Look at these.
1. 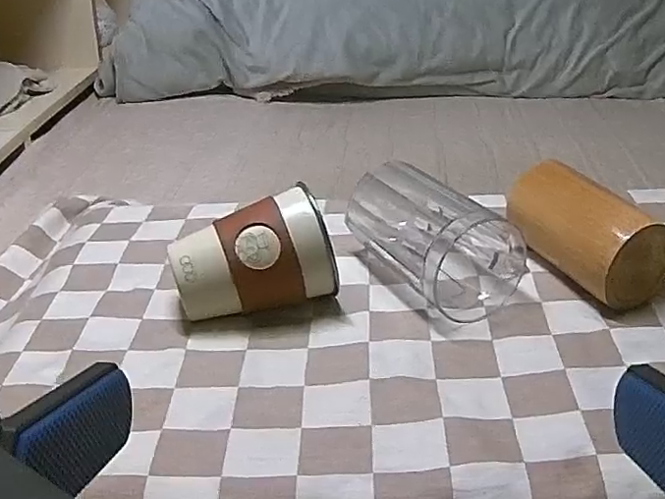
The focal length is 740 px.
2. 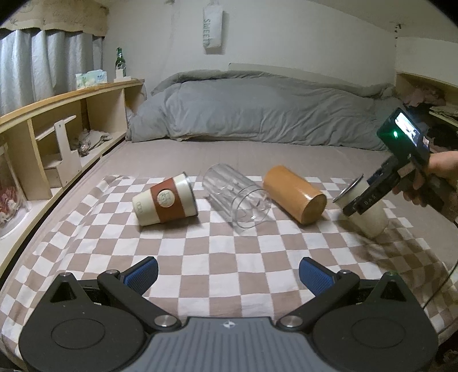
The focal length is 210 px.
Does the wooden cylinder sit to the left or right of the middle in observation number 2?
right

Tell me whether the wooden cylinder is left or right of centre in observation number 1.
right

